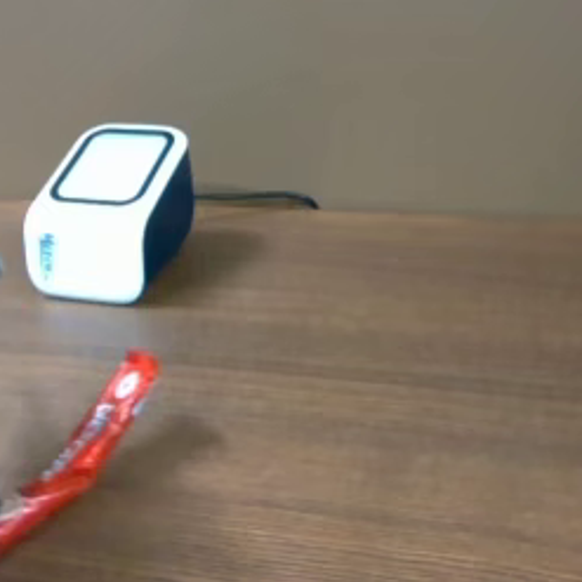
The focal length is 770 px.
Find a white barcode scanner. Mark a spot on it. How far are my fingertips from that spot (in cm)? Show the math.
Where the fingertips would meet: at (314, 520), depth ≈ 9.5 cm
White barcode scanner: at (111, 210), depth ≈ 50.0 cm
Ahead = object depth - fingertip depth = 50.0 - 9.5 = 40.5 cm
Right of the fingertips ≈ -13.3 cm
Down from the fingertips ≈ -5.4 cm
Distance = √(ahead² + right² + down²) = √(40.5² + (-13.3)² + (-5.4)²) = 43.0 cm
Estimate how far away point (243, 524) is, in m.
0.334
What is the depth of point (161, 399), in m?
0.418
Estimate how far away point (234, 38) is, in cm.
59.1
